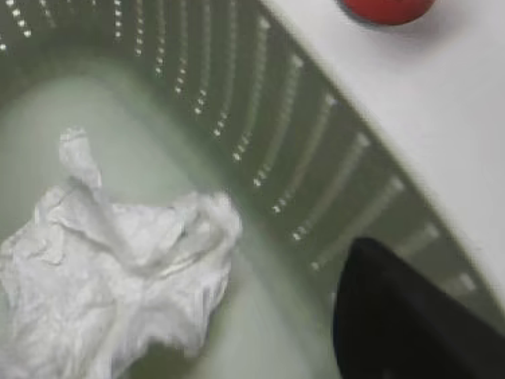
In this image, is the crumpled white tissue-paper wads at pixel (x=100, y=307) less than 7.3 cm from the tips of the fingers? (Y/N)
N.
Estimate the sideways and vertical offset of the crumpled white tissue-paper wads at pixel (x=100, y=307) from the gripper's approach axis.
Left: 2.2 cm / down: 7.8 cm.
